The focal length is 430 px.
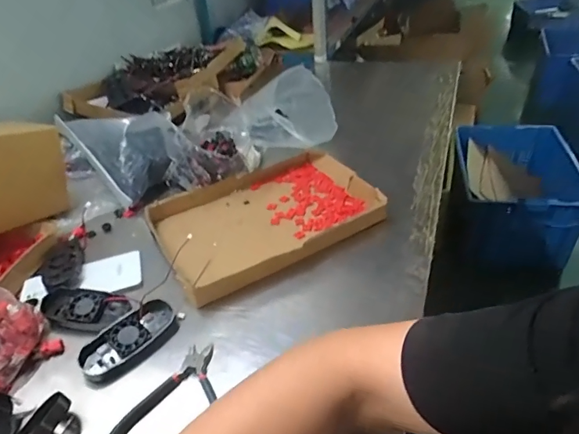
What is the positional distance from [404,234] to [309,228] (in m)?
0.138

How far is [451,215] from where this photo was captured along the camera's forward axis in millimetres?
1530

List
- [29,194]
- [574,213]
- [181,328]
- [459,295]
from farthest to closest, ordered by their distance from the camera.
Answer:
[459,295]
[574,213]
[29,194]
[181,328]

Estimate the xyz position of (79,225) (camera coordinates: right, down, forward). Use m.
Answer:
(-0.349, 0.014, 0.700)

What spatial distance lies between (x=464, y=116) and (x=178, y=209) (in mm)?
1997

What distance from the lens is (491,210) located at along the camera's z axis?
1512 mm

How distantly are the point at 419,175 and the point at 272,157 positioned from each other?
0.999 ft

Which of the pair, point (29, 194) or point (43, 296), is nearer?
point (43, 296)

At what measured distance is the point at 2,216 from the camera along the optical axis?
0.647 meters

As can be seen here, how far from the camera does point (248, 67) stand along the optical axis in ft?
4.181

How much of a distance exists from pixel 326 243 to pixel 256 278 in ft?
0.345

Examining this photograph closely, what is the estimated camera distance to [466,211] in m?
1.515

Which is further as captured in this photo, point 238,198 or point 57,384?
point 238,198

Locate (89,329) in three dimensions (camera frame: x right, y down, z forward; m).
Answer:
(-0.249, 0.141, 0.525)

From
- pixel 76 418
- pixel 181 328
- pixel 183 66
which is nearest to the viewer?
pixel 76 418

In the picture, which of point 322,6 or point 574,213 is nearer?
point 322,6

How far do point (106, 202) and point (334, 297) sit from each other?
1.467 ft

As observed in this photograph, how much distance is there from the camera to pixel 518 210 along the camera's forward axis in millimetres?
1506

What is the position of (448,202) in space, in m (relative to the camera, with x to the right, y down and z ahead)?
(0.576, -0.054, 1.563)

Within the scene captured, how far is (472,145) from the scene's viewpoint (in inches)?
77.71

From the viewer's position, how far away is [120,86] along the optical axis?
39.61 inches

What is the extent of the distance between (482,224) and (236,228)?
118.3 centimetres

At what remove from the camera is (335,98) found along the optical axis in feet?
4.985
